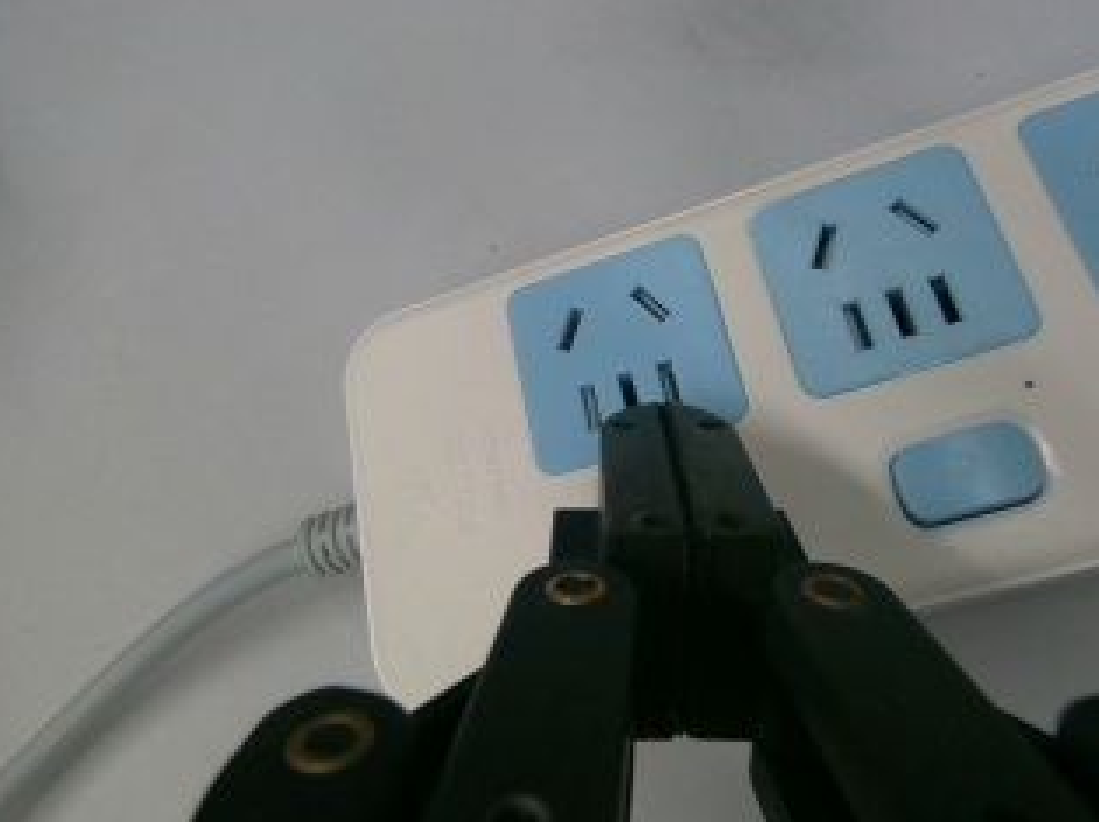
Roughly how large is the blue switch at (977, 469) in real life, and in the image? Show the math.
True size ~ 1.9 cm
Endpoints: (894, 491), (1040, 454)
Size in pixels = sqrt((1040 - 894)**2 + (491 - 454)**2) = 151 px
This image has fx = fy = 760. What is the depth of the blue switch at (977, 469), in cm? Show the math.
Distance from the camera = focal length * true size / size in pixels = 760 * 1.9 / 151 = 9.6 cm
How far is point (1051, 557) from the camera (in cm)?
9.7
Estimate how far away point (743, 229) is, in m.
0.12
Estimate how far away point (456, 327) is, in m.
0.13
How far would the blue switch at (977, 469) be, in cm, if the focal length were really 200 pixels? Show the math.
Distance from the camera = focal length * true size / size in pixels = 200 * 1.9 / 151 = 2.5 cm
